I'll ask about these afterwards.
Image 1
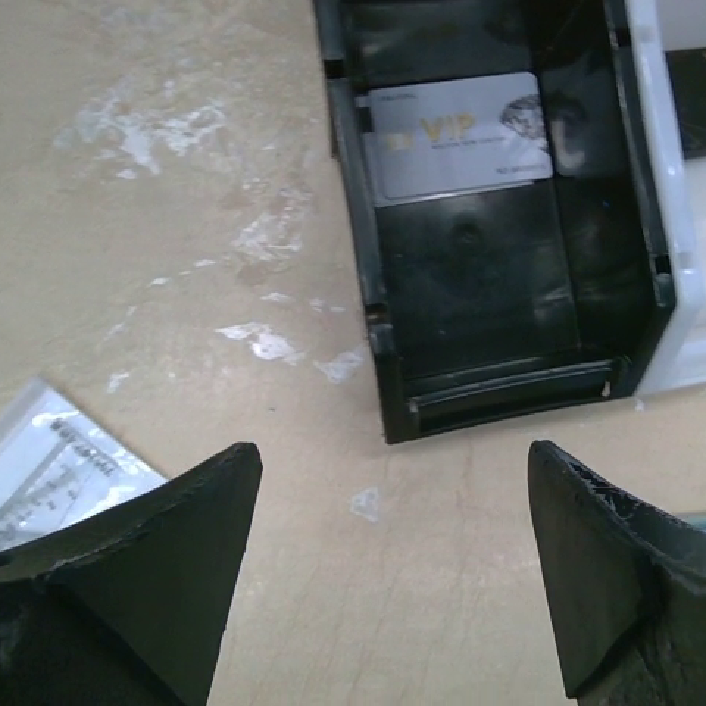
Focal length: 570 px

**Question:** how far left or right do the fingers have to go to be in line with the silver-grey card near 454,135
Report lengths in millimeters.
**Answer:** Right: 24 mm

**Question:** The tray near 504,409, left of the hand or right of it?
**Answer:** Right

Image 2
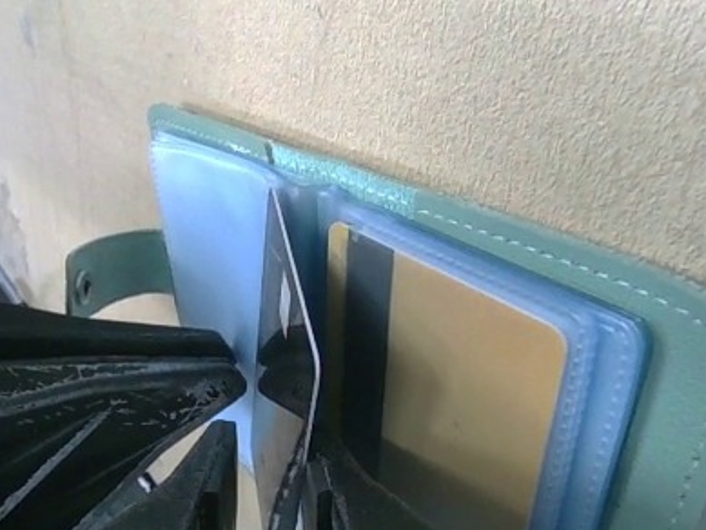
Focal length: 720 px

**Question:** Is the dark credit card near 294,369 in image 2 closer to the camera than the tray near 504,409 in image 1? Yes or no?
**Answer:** Yes

